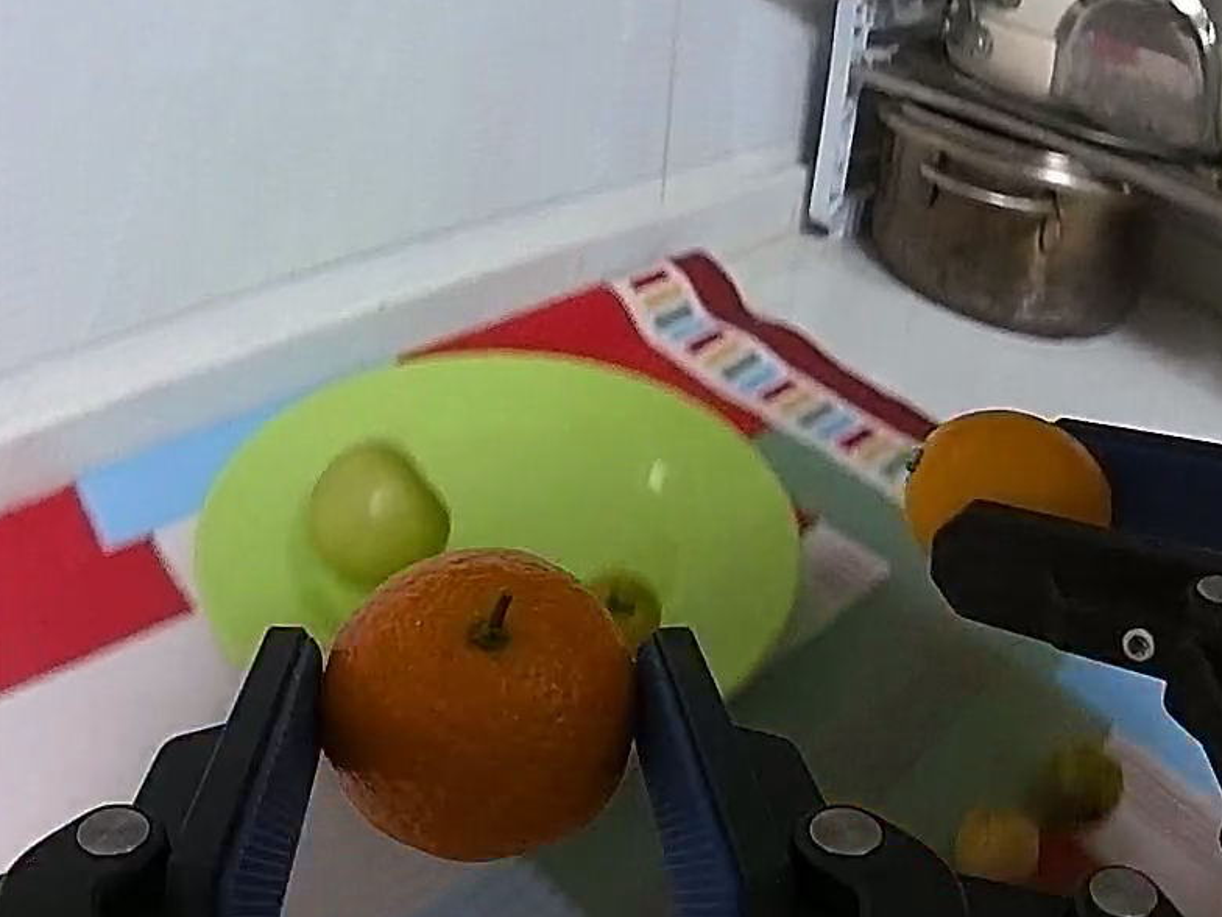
[request] On a centred gripper, which side is a bumper pad against the green apple near [379, 520] least needed, left or right?
[reply] right
[request] If I push the green apple near [379, 520] from its left side, will it move toward the centre or away from the centre of the photo?
[reply] toward the centre
[request] In a depth map where nearer surfaces are rendered brighter, which of the green apple near [379, 520] or the orange near [483, 674] would appear darker?
[reply] the green apple
[request] In a camera frame with z pointing forward, is the z-offset from the green apple near [379, 520] to the orange near [483, 674] negative or positive?
[reply] negative
